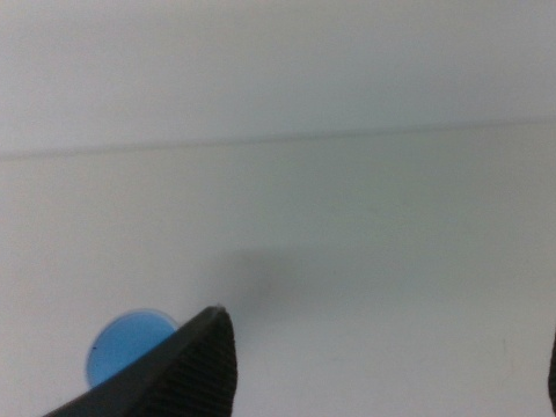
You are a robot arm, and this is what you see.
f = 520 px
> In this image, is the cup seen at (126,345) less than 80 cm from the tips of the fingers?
Yes
